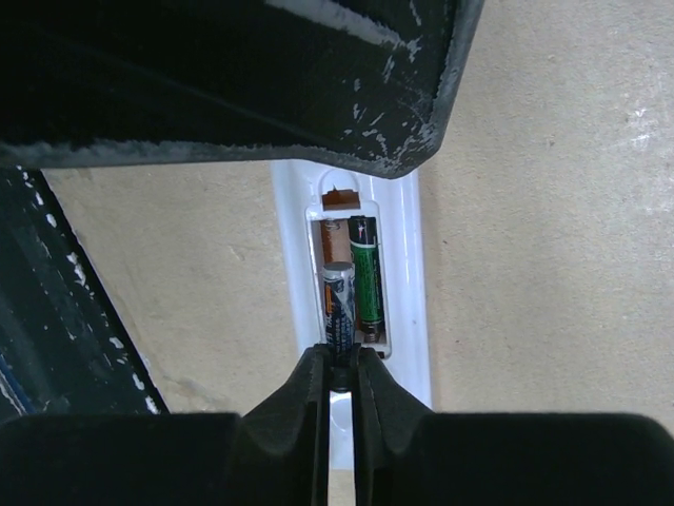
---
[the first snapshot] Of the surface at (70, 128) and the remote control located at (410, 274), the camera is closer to the surface at (70, 128).
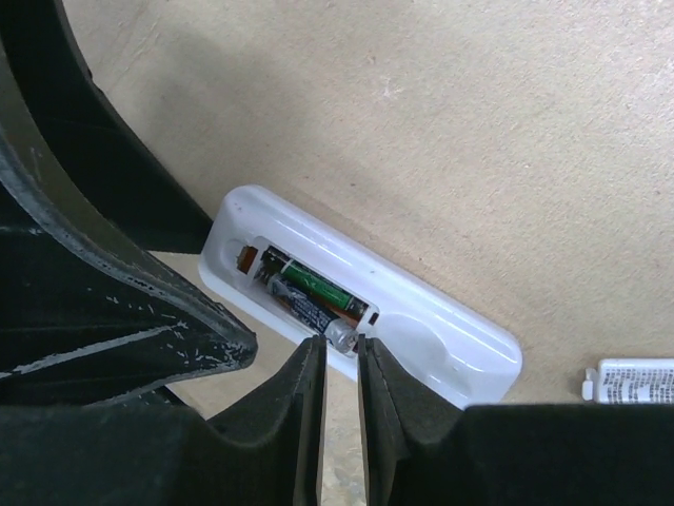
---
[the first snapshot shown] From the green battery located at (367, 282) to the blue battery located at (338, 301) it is 1.9 centimetres.
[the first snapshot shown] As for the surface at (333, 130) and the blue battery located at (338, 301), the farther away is the blue battery located at (338, 301).
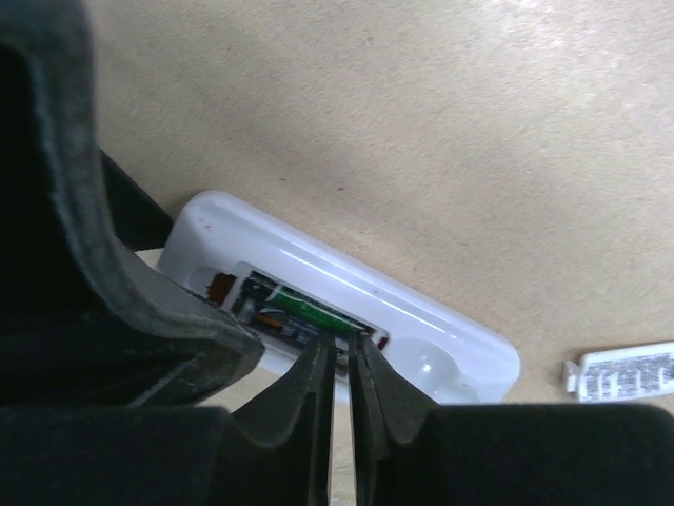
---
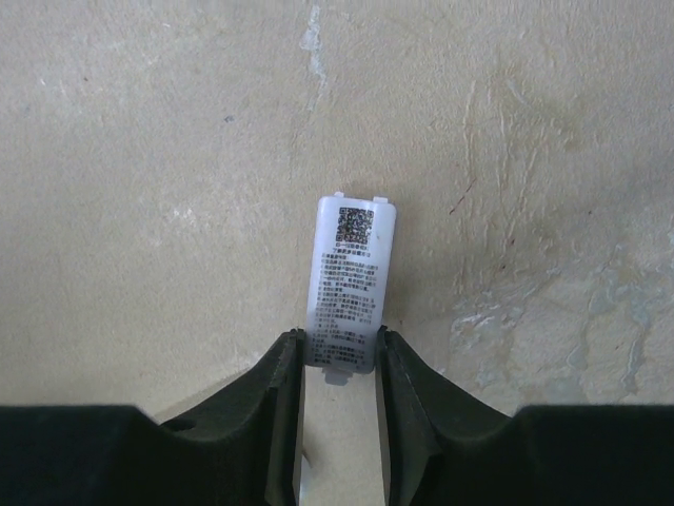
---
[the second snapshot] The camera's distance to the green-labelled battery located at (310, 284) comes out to 17.8 centimetres.
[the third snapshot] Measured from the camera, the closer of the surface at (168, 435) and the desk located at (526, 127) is the surface at (168, 435).
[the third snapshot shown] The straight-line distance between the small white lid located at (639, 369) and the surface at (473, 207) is 9.8 centimetres.
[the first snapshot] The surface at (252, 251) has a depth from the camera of 18.1 centimetres.
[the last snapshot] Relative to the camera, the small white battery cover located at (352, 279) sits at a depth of 14.2 centimetres.
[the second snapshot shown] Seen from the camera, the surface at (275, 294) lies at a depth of 18.3 centimetres.
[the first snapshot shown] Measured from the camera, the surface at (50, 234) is 19.2 centimetres away.
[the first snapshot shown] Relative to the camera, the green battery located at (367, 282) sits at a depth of 15.3 centimetres.
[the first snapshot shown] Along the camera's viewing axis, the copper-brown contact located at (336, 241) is 15.0 centimetres out.
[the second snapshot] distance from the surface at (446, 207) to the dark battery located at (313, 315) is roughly 6.6 centimetres
